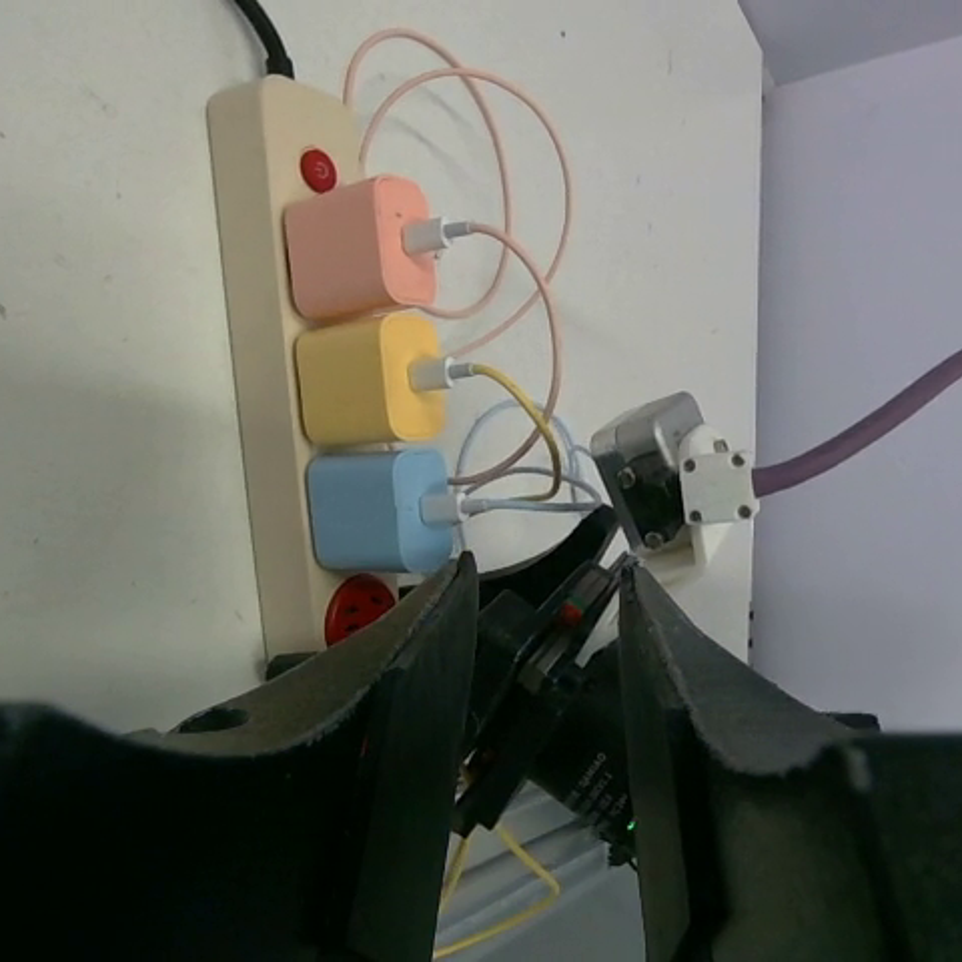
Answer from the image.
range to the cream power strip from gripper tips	0.220 m.
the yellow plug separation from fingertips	0.149 m.
